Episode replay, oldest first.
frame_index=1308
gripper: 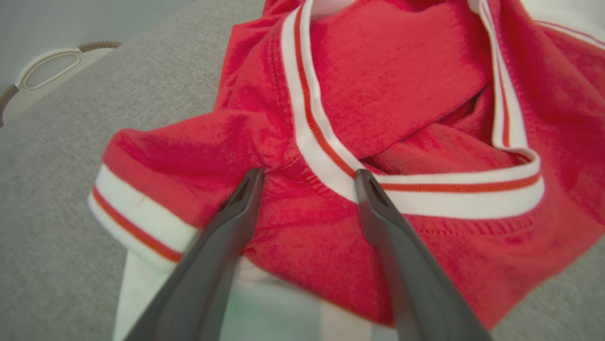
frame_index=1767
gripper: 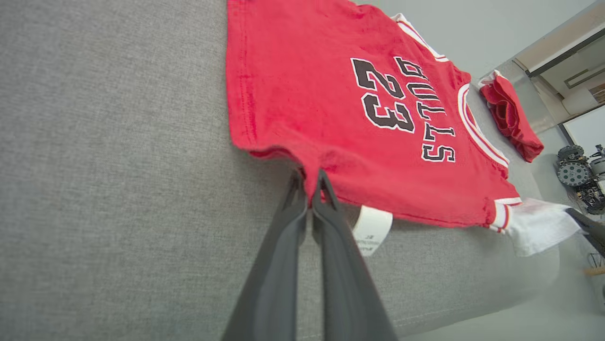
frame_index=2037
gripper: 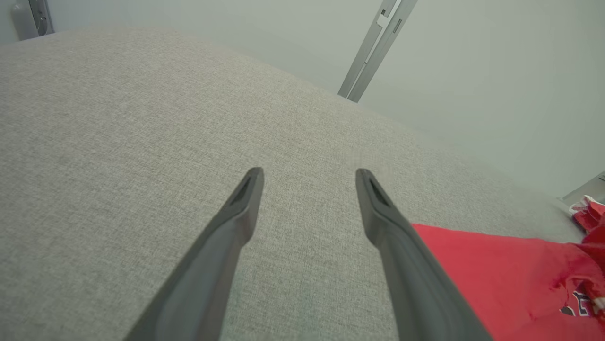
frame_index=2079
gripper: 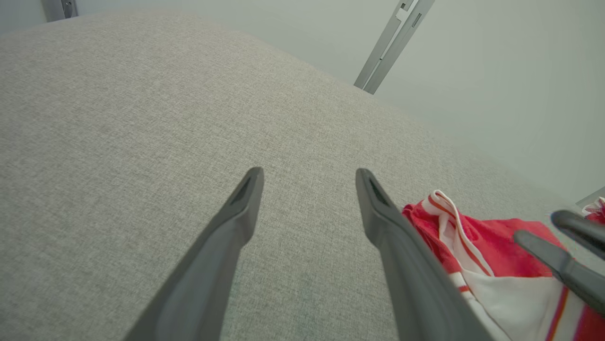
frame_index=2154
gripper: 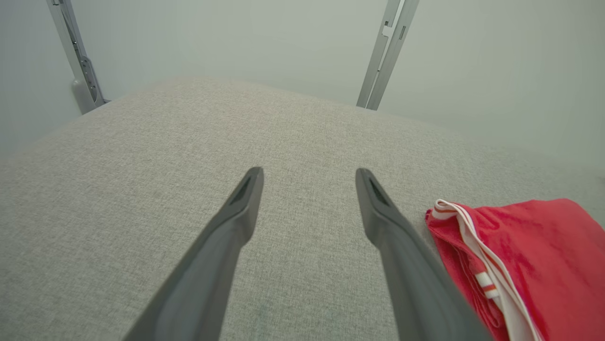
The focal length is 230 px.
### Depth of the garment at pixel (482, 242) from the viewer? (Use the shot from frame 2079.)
21.1 centimeters.

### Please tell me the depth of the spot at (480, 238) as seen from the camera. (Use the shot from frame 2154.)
18.4 centimeters.

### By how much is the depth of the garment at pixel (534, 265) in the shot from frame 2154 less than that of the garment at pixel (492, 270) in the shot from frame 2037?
3.2 centimeters.

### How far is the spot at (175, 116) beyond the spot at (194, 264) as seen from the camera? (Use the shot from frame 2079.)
14.6 centimeters.

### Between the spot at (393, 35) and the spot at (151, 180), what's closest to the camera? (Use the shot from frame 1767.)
The spot at (151, 180).

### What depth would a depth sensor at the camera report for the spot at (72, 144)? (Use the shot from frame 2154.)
25.4 centimeters.

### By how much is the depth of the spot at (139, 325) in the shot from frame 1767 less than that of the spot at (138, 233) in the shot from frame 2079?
2.2 centimeters.

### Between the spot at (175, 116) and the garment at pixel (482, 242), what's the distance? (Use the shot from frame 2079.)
30.9 centimeters.

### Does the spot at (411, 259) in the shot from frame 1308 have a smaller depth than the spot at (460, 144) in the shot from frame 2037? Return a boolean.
True

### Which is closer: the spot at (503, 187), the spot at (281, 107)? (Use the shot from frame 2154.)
The spot at (503, 187).

